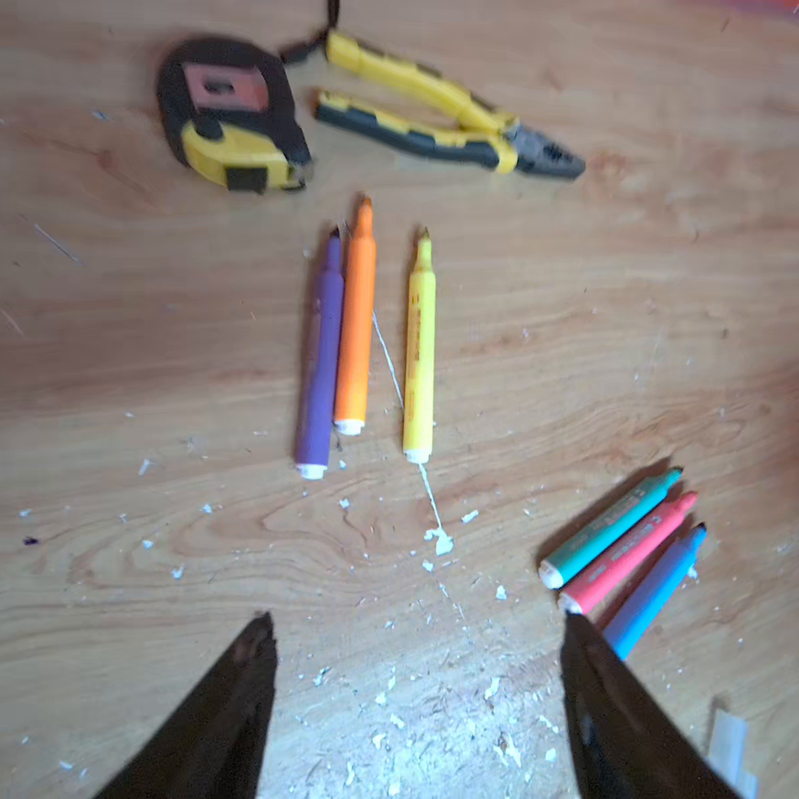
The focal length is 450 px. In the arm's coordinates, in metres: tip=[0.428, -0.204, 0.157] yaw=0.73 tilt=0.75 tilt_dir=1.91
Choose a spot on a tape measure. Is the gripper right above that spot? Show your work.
Tape measure: pixel (224, 92)
Where the gripper would land: (313, 555)
Error right in the picture ≈ -0.054 m
Error up in the picture ≈ 0.197 m
Picture right, in the arm's axes = (cos(yaw), sin(yaw)) = (cos(0.73), sin(0.73)) = (0.745, 0.667)
Picture up, in the arm's axes = (-sin(yaw), cos(yaw)) = (-0.667, 0.745)
Move = error right × picture right + error up × picture up = -0.054 × (0.745, 0.667) + 0.197 × (-0.667, 0.745) = (-0.172, 0.111) m
Target = tip + move = (0.428, -0.204) + (-0.172, 0.111) = (0.256, -0.093) m
Length of the move = √((-0.172)² + 0.111²) = 0.205 m
Lined up (within 0.02 m)? 0.205 ≥ 0.02, so no
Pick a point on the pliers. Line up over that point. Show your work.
Pliers: pixel (491, 140)
Where the gripper would land: (313, 555)
Error right in the picture ≈ 0.095 m
Error up in the picture ≈ 0.225 m
Picture right, in the arm's axes = (cos(yaw), sin(yaw)) = (cos(0.73), sin(0.73)) = (0.745, 0.667)
Picture up, in the arm's axes = (-sin(yaw), cos(yaw)) = (-0.667, 0.745)
Move = error right × picture right + error up × picture up = 0.095 × (0.745, 0.667) + 0.225 × (-0.667, 0.745) = (-0.079, 0.231) m
Target = tip + move = (0.428, -0.204) + (-0.079, 0.231) = (0.349, 0.027) m
Length of the move = √((-0.079)² + 0.231²) = 0.244 m
Lined up already (within 0.02 m)? 0.244 ≥ 0.02, so no
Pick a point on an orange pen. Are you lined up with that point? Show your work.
Orange pen: pixel (362, 251)
Where the gripper would land: (313, 555)
Error right in the picture ≈ 0.018 m
Error up in the picture ≈ 0.146 m
Picture right, in the arm's axes = (cos(yaw), sin(yaw)) = (cos(0.73), sin(0.73)) = (0.745, 0.667)
Picture up, in the arm's axes = (-sin(yaw), cos(yaw)) = (-0.667, 0.745)
Move = error right × picture right + error up × picture up = 0.018 × (0.745, 0.667) + 0.146 × (-0.667, 0.745) = (-0.084, 0.121) m
Target = tip + move = (0.428, -0.204) + (-0.084, 0.121) = (0.344, -0.083) m
Length of the move = √((-0.084)² + 0.121²) = 0.147 m
Lined up (within 0.02 m)? 0.147 ≥ 0.02, so no
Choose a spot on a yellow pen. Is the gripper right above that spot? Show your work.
Yellow pen: pixel (420, 345)
Where the gripper would land: (313, 555)
Error right in the picture ≈ 0.053 m
Error up in the picture ≈ 0.103 m
Picture right, in the arm's axes = (cos(yaw), sin(yaw)) = (cos(0.73), sin(0.73)) = (0.745, 0.667)
Picture up, in the arm's axes = (-sin(yaw), cos(yaw)) = (-0.667, 0.745)
Move = error right × picture right + error up × picture up = 0.053 × (0.745, 0.667) + 0.103 × (-0.667, 0.745) = (-0.029, 0.112) m
Target = tip + move = (0.428, -0.204) + (-0.029, 0.112) = (0.399, -0.092) m
Length of the move = √((-0.029)² + 0.112²) = 0.116 m
Lined up (within 0.02 m)? 0.116 ≥ 0.02, so no
